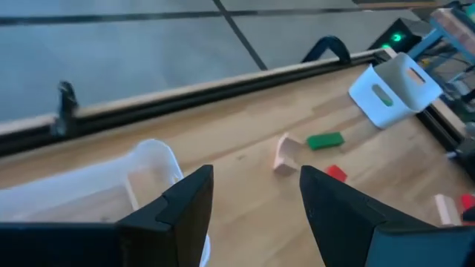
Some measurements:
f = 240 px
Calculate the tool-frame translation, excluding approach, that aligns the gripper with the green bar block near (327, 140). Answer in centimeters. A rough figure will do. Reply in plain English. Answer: The alignment correction needed for the green bar block near (327, 140) in the end effector's frame is 15 cm to the right and 11 cm down.
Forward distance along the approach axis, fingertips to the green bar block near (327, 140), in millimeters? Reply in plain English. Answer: The forward distance from the fingertips along the gripper's pointing direction to the green bar block near (327, 140) is 325 mm.
